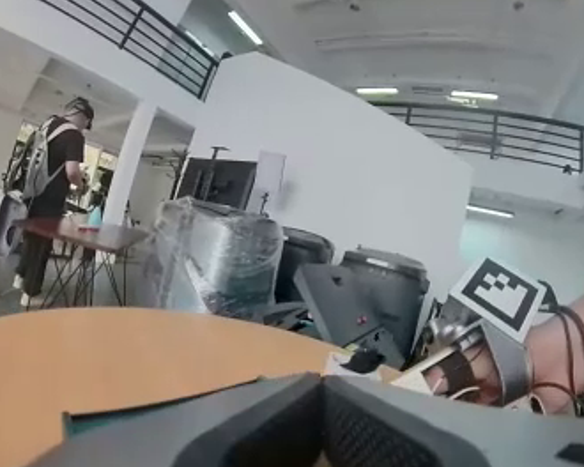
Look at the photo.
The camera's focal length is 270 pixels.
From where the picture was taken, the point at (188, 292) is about 1.5 m away.
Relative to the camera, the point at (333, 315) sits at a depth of 1.2 m.
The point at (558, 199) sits 3.3 m from the camera.
